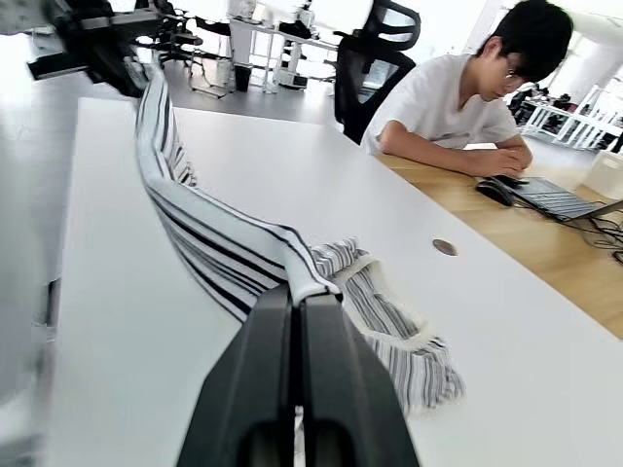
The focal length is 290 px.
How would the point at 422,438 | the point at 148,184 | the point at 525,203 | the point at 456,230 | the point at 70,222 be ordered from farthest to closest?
the point at 525,203
the point at 456,230
the point at 70,222
the point at 422,438
the point at 148,184

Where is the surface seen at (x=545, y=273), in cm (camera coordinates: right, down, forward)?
(40.7, 3.3, 50.7)

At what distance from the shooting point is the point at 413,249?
454 mm

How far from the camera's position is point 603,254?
61.6 centimetres

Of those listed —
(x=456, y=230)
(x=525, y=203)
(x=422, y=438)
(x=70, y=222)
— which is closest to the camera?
(x=422, y=438)

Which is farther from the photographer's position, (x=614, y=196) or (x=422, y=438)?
(x=614, y=196)

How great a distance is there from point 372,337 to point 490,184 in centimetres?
66.4

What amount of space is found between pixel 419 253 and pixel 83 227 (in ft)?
1.447

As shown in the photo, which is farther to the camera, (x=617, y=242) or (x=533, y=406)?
(x=617, y=242)

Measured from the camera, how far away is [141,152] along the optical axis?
0.574 feet

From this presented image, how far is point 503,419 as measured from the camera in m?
0.263

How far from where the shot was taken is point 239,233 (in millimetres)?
117

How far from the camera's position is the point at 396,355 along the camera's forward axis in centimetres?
27.3

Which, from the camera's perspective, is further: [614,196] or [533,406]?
[614,196]

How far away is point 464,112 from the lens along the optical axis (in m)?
0.877

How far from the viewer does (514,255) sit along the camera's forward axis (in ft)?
1.742

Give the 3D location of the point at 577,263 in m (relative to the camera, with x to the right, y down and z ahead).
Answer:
(0.514, 0.016, 0.563)

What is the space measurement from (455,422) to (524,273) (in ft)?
1.050

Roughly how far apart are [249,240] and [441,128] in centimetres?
95.0

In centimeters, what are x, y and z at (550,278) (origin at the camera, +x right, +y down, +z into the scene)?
(40.6, 4.0, 49.7)

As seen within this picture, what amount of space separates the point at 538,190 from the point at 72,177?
1.060 metres

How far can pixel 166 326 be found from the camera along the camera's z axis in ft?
0.877

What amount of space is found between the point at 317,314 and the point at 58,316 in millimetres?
286
